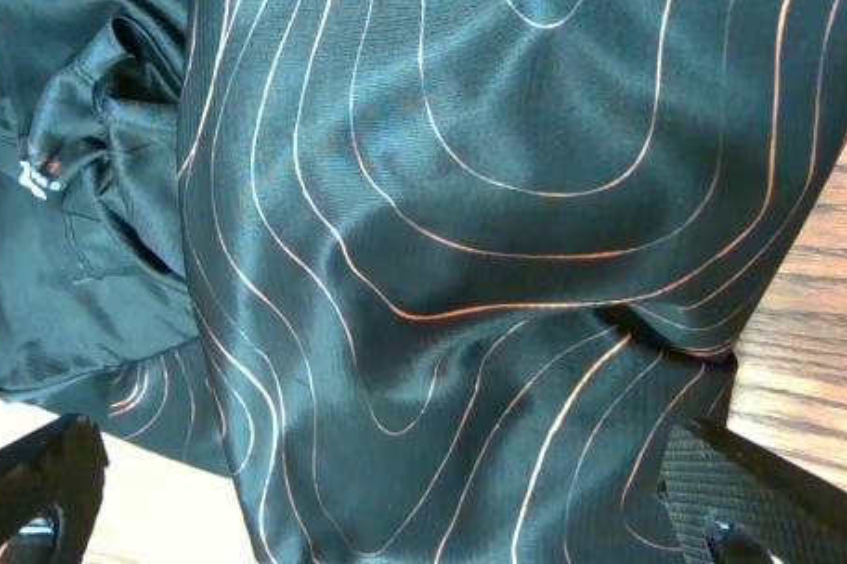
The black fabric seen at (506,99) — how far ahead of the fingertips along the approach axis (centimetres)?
6.0 centimetres
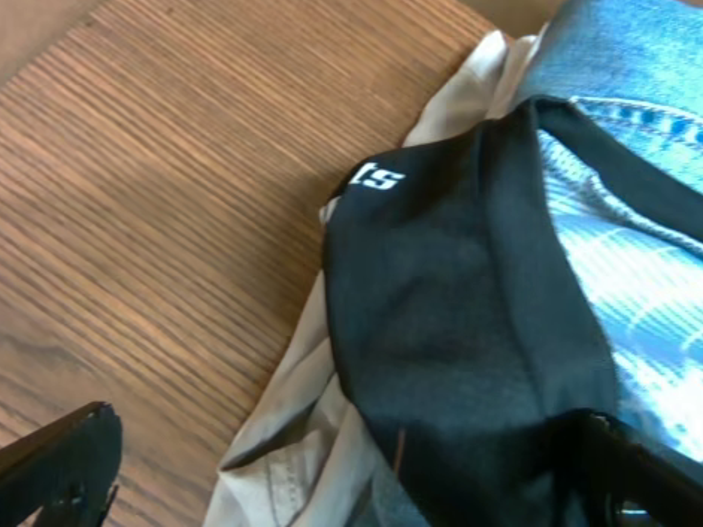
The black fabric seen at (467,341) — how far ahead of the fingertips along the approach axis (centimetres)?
1.2 centimetres
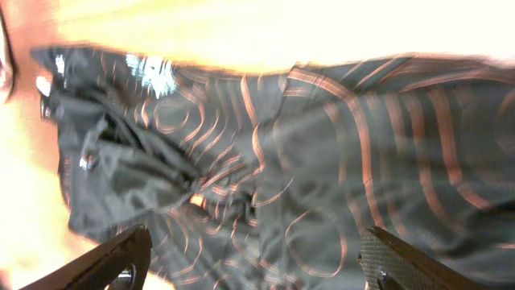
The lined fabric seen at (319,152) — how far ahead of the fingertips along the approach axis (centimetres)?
7.1 centimetres
